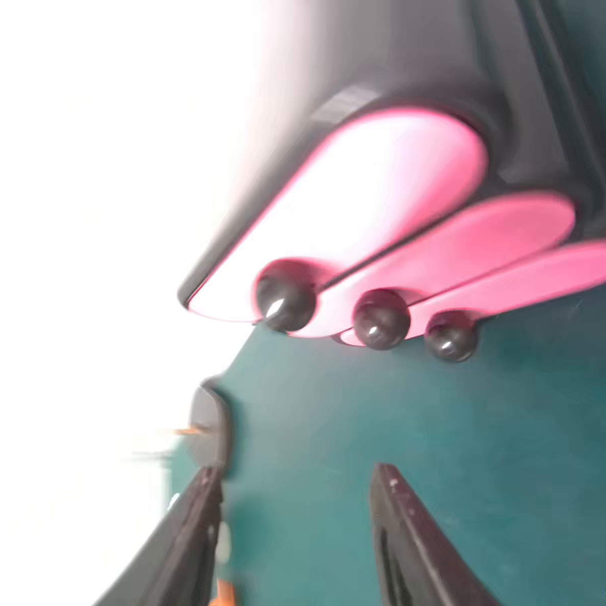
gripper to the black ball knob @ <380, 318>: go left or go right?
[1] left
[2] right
2
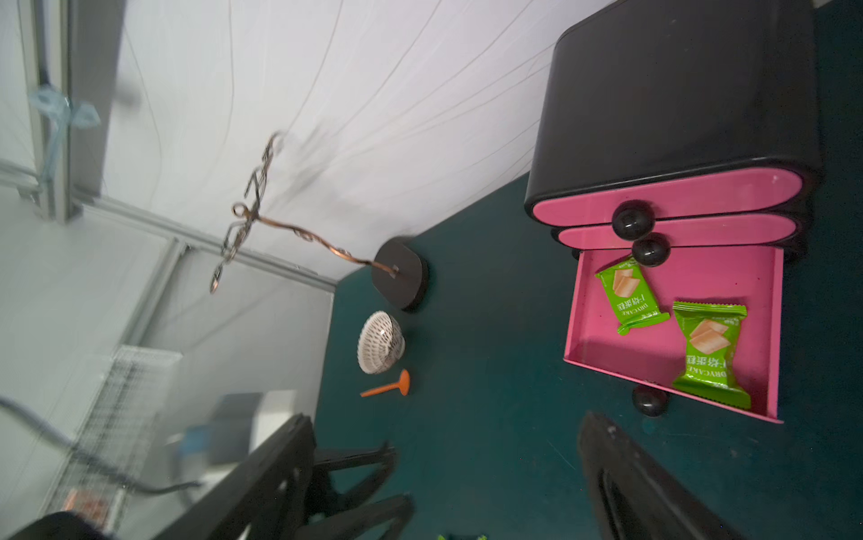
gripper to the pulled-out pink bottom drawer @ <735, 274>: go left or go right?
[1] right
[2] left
1
